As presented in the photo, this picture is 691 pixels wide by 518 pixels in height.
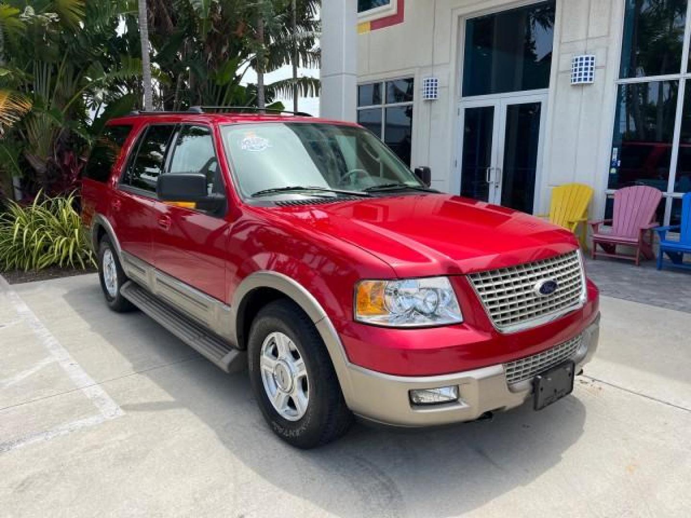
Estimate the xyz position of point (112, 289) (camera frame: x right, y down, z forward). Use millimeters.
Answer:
(-2345, 307, 5520)

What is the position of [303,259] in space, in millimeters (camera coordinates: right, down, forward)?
(-214, 1, 2793)

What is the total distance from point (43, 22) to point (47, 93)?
1.43 m

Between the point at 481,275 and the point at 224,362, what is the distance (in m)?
1.69

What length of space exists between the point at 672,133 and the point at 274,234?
23.7 ft

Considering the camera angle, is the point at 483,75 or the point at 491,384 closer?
the point at 491,384

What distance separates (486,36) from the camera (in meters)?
10.1

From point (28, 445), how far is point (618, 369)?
4.00m

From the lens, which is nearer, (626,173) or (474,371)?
(474,371)

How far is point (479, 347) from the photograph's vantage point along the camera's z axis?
8.21ft

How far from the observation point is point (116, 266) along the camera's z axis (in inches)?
207

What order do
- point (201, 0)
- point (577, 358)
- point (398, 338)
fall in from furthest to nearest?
point (201, 0), point (577, 358), point (398, 338)

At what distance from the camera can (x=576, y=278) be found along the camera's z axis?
312 cm

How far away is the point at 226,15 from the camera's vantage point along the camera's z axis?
1019 centimetres

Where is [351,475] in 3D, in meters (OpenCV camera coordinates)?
(0.03, 1.12, 2.83)

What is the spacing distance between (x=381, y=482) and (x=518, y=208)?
8078 mm

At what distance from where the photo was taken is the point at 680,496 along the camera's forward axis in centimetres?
266

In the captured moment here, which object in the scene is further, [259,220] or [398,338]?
[259,220]

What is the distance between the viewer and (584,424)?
3320 millimetres

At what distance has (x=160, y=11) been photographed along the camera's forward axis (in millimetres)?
10828

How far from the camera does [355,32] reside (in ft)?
31.1

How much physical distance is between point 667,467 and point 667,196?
6196mm

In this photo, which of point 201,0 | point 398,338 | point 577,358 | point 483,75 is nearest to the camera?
point 398,338
